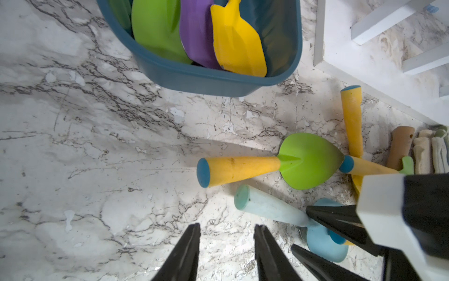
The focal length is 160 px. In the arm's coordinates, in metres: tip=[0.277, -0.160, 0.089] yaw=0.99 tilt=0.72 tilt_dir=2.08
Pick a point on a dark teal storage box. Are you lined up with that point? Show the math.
Dark teal storage box: pixel (273, 16)
Where the gripper would land if lowered straight down: (198, 205)
Error right in the picture ≈ 0.074 m
Error up in the picture ≈ 0.202 m
Picture right, in the arm's axes = (cos(yaw), sin(yaw)) = (cos(0.99), sin(0.99)) = (0.549, 0.836)
Picture up, in the arm's axes = (-sin(yaw), cos(yaw)) = (-0.836, 0.549)
Move = error right × picture right + error up × picture up = 0.074 × (0.549, 0.836) + 0.202 × (-0.836, 0.549) = (-0.128, 0.173) m
Goal = tip + move = (0.277, -0.160) + (-0.128, 0.173) = (0.149, 0.013) m
Length of the move = √((-0.128)² + 0.173²) = 0.215 m
Lined up (within 0.02 m)? 0.215 ≥ 0.02, so no
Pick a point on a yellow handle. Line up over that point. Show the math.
Yellow handle: pixel (219, 171)
Where the gripper would land if lowered straight down: (198, 205)
Error right in the picture ≈ 0.009 m
Error up in the picture ≈ 0.033 m
Picture right, in the arm's axes = (cos(yaw), sin(yaw)) = (cos(0.99), sin(0.99)) = (0.549, 0.836)
Picture up, in the arm's axes = (-sin(yaw), cos(yaw)) = (-0.836, 0.549)
Move = error right × picture right + error up × picture up = 0.009 × (0.549, 0.836) + 0.033 × (-0.836, 0.549) = (-0.023, 0.026) m
Goal = tip + move = (0.277, -0.160) + (-0.023, 0.026) = (0.254, -0.134) m
Length of the move = √((-0.023)² + 0.026²) = 0.035 m
Lined up before the move (within 0.02 m)? 0.035 ≥ 0.02, so no
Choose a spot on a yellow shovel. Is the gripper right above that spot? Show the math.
Yellow shovel: pixel (237, 45)
Where the gripper would land if lowered straight down: (198, 205)
Error right in the picture ≈ 0.034 m
Error up in the picture ≈ 0.165 m
Picture right, in the arm's axes = (cos(yaw), sin(yaw)) = (cos(0.99), sin(0.99)) = (0.549, 0.836)
Picture up, in the arm's axes = (-sin(yaw), cos(yaw)) = (-0.836, 0.549)
Move = error right × picture right + error up × picture up = 0.034 × (0.549, 0.836) + 0.165 × (-0.836, 0.549) = (-0.119, 0.119) m
Goal = tip + move = (0.277, -0.160) + (-0.119, 0.119) = (0.158, -0.041) m
Length of the move = √((-0.119)² + 0.119²) = 0.168 m
Lined up (within 0.02 m)? 0.168 ≥ 0.02, so no
